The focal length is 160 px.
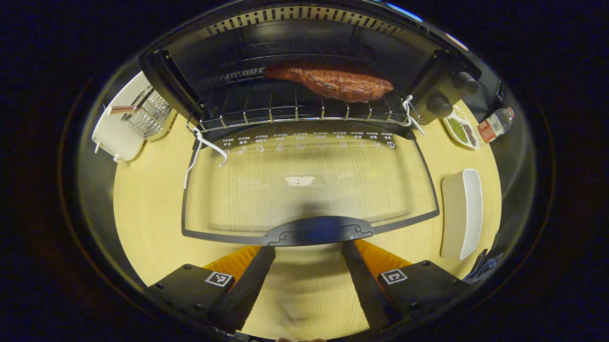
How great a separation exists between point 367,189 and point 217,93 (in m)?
0.200

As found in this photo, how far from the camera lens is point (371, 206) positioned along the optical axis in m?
0.154

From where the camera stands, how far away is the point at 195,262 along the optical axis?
0.123m

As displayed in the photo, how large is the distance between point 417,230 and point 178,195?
32.7 cm

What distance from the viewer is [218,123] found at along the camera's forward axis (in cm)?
13.5

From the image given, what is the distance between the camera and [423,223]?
0.482ft

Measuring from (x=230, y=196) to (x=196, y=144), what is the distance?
0.077 m

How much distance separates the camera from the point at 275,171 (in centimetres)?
16.6

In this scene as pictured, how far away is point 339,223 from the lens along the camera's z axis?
0.367 ft

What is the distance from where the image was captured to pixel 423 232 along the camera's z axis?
0.143m

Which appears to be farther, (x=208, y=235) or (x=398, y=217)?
(x=398, y=217)

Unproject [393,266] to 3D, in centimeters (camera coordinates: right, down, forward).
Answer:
(6.2, 7.5, 7.5)

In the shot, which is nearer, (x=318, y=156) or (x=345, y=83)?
(x=345, y=83)

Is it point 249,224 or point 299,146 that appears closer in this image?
point 249,224

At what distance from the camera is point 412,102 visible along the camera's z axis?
0.429 feet

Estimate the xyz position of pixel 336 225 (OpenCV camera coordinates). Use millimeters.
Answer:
(24, 47, 111)

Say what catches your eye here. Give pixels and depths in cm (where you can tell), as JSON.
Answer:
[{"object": "wire rack", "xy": [295, 111]}, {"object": "white toaster", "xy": [113, 137]}, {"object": "small bottle", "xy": [495, 126]}, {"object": "handle", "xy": [320, 230], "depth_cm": 10.9}, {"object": "bench", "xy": [152, 209]}, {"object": "food", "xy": [333, 81], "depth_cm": 10.9}]

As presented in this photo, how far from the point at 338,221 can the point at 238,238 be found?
0.267 ft
